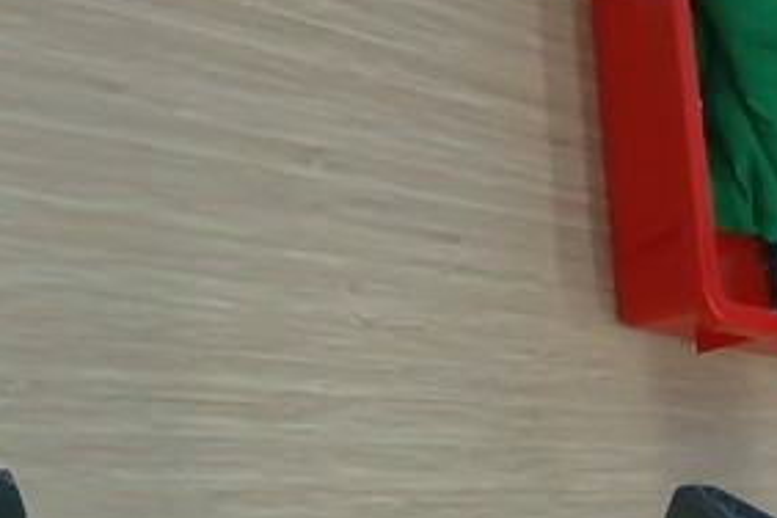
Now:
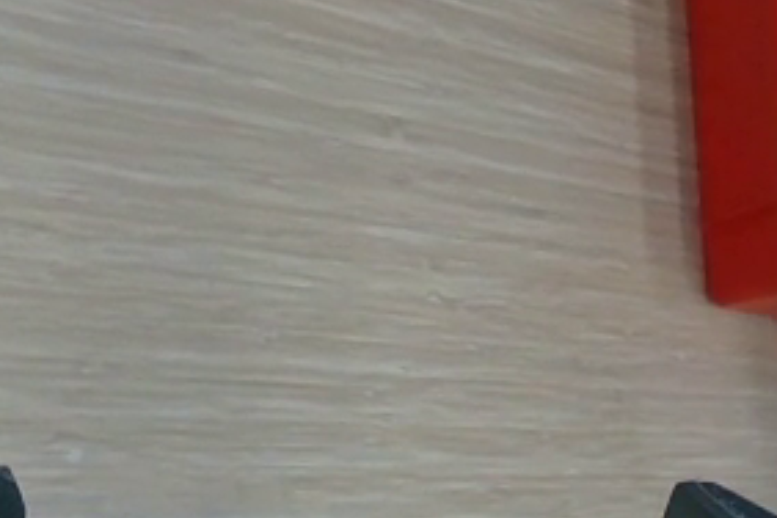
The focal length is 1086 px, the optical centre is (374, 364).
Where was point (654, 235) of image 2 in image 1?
[566, 260]
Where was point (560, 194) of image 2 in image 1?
[475, 220]
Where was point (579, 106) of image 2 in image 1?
[493, 137]
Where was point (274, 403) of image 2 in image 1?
[197, 420]
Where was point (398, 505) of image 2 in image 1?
out of view
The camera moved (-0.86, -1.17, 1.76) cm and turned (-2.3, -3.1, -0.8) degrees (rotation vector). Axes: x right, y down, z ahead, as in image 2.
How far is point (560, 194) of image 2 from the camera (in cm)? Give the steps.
Match in image 1: (475, 220)
Lens distortion: small
With the camera's turn undone = (475, 220) rotated by (2.3, 3.1, 0.8) degrees = (538, 176)
Shift in x = 538 - 560 = -22 px
Pixels from centre = 538 - 374 = 164 px
Depth = (focal length * move right - pixels from centre * move ahead) / shift = (1086 * (-0.86) - 164 * 1.76) / (-22) = (-933.96 - 288.64) / (-22) = -1222.6 / (-22) = 55.6 cm
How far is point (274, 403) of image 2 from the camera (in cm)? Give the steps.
Match in image 1: (197, 420)
Lens distortion: small
With the camera's turn undone = (197, 420) rotated by (2.3, 3.1, 0.8) degrees = (257, 374)
Shift in y = 374 - 403 = -29 px
Pixels from centre = 374 - 364 = 10 px
Depth = (focal length * move down - pixels from centre * move ahead) / shift = (1086 * (-1.17) - 10 * 1.76) / (-29) = (-1270.62 - 17.6) / (-29) = -1288.22 / (-29) = 44.4 cm
